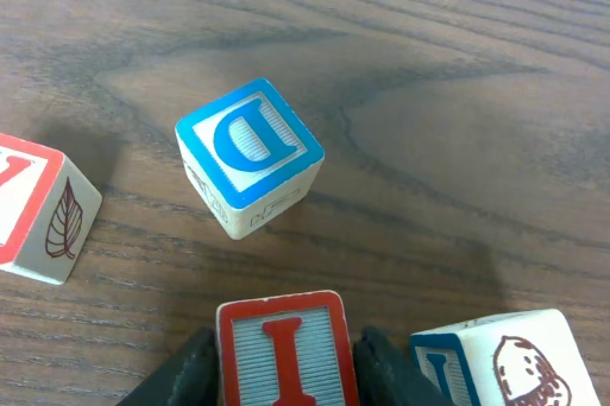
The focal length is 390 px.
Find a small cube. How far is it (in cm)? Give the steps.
Position in the image: (289, 386)
Edge pixels: (222, 371), (351, 355)
Size in the image = √((351 − 222)² + (371 − 355)²) = 130 px
True size ≈ 2.9 cm
Distance = focal length × true size ÷ size in the image = 390 × 2.9 ÷ 130 = 8.7 cm
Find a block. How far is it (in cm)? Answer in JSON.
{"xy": [1, 202], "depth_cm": 8.7}
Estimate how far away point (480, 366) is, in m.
0.089
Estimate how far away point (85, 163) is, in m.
0.122
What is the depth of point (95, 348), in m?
0.107
